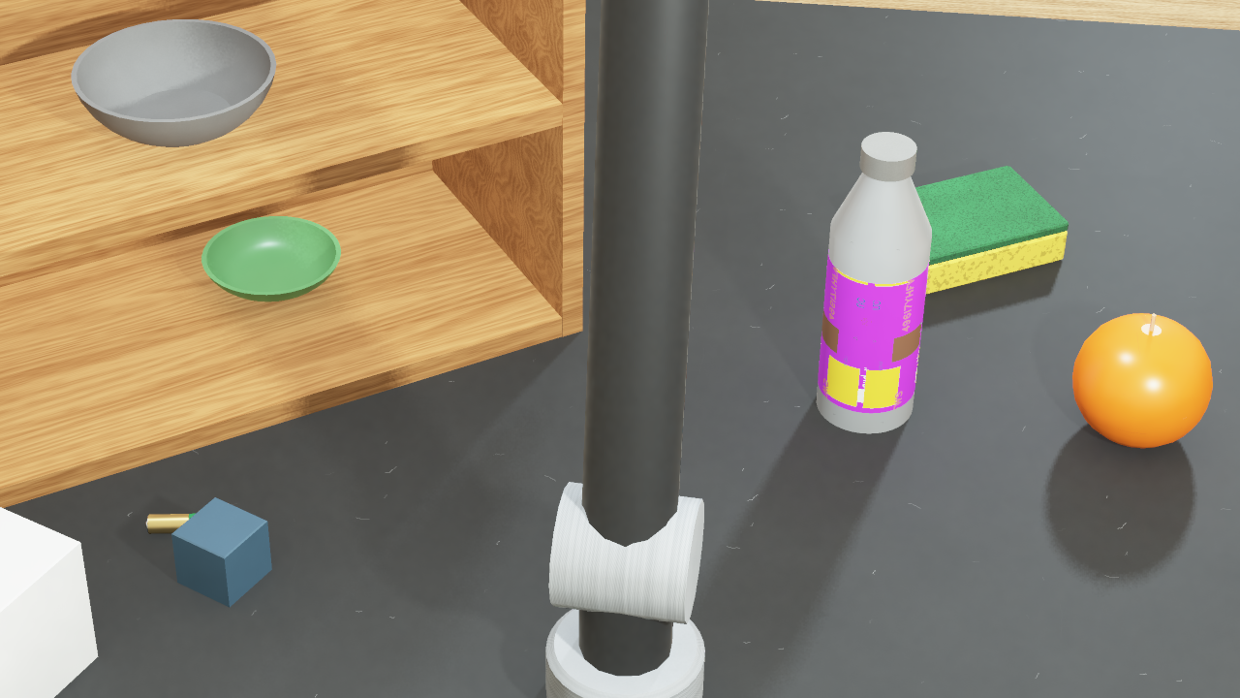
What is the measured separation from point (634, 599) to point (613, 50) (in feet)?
0.893

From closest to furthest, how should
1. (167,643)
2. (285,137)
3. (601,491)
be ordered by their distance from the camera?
(601,491)
(167,643)
(285,137)

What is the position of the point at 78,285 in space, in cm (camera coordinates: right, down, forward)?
(-32.9, -3.9, 149.0)

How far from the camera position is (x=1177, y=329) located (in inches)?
54.24

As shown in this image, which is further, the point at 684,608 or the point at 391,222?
the point at 391,222

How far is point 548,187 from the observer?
143.3cm

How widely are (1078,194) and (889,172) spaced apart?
0.336 m

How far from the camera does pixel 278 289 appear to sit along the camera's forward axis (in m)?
1.483

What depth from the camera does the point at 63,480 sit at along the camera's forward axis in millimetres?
1355

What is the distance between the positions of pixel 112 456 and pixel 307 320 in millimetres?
160

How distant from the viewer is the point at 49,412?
139.1cm

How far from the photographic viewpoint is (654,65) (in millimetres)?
1033

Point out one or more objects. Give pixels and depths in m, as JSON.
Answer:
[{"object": "bowl", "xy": [174, 80], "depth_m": 1.382}, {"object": "bottle", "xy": [875, 293], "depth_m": 1.350}]

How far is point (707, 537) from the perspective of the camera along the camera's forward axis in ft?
4.380

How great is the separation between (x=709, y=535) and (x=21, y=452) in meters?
0.385

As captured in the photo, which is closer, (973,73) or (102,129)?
(102,129)

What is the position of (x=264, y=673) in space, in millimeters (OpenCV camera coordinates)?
(-180, 165, 1246)

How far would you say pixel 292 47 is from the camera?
1.428 metres
